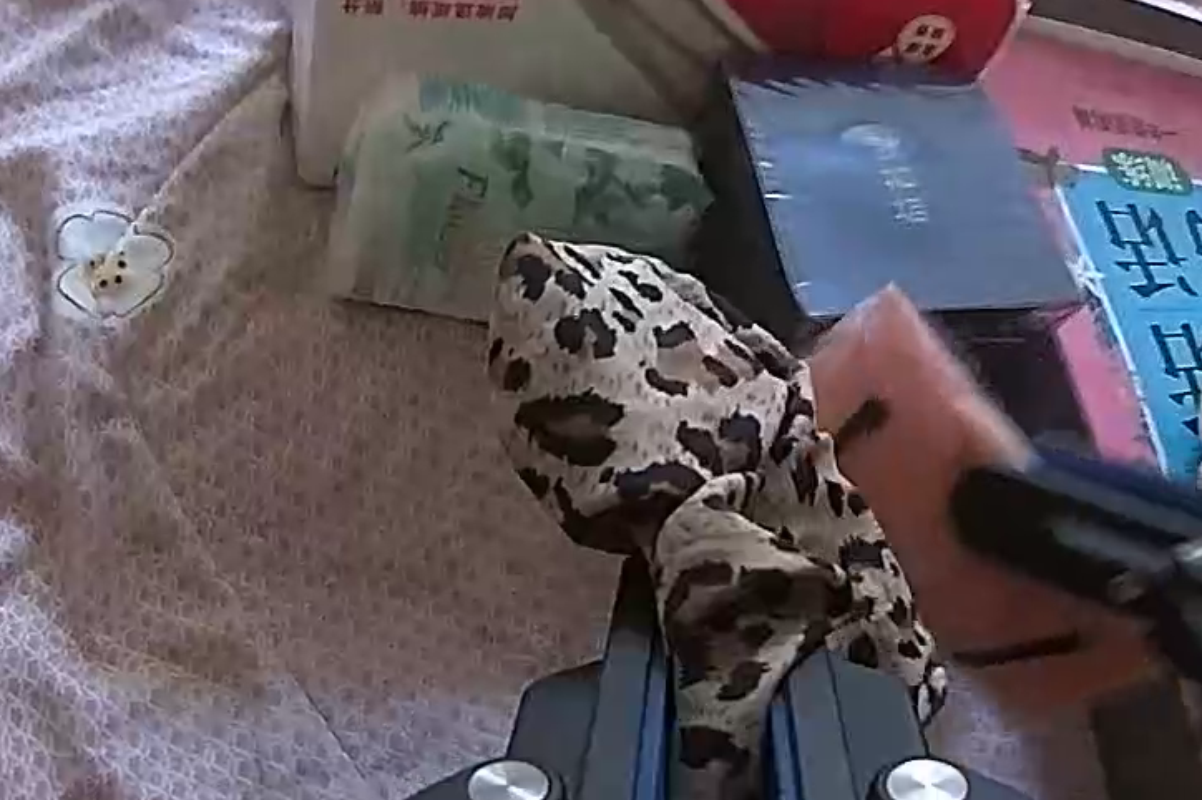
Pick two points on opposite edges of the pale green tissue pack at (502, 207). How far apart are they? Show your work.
True size ≈ 7.9 cm
Edge pixels: (337, 176), (691, 244)
Apparent size = sqrt((691 - 337)^2 + (244 - 176)^2) = 360 px
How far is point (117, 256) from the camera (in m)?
0.203
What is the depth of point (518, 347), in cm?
11.8
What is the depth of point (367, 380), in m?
0.218
